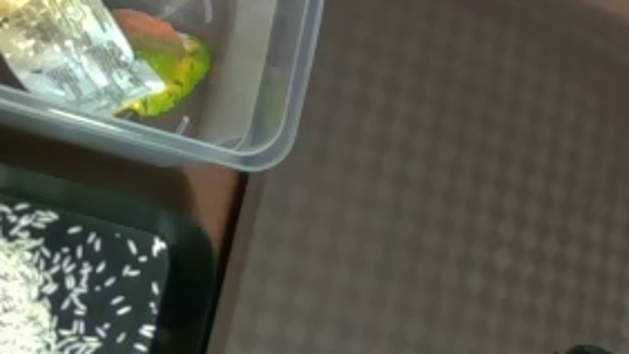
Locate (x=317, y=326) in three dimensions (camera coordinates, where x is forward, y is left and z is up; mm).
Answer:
(402, 0, -80)

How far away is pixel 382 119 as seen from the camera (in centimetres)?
43.6

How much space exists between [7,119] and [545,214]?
0.334 m

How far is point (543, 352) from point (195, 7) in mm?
296

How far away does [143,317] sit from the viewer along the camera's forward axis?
356mm

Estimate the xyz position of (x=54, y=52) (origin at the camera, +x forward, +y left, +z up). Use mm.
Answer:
(309, 116, 56)

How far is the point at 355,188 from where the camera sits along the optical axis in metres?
0.422

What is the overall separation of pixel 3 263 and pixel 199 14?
6.55 inches

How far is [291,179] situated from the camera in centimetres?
40.3

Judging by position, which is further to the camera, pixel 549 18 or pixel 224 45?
pixel 549 18

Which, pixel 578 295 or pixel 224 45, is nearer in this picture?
pixel 224 45

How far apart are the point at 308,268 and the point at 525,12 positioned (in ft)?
0.764

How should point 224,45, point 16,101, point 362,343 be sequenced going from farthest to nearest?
point 362,343
point 224,45
point 16,101

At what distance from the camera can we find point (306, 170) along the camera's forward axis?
40.8 centimetres

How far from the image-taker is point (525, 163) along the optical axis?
48.3cm

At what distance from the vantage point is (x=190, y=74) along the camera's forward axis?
350 mm

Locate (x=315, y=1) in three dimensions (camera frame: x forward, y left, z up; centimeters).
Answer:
(31.0, 0.0, 7.6)

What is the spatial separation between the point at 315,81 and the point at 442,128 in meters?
0.089

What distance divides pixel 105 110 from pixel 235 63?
7.2cm

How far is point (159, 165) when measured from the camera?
1.208 ft

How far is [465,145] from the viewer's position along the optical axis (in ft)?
1.517

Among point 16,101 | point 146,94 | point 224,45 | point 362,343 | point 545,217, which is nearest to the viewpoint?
point 16,101

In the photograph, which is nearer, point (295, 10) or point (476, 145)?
point (295, 10)
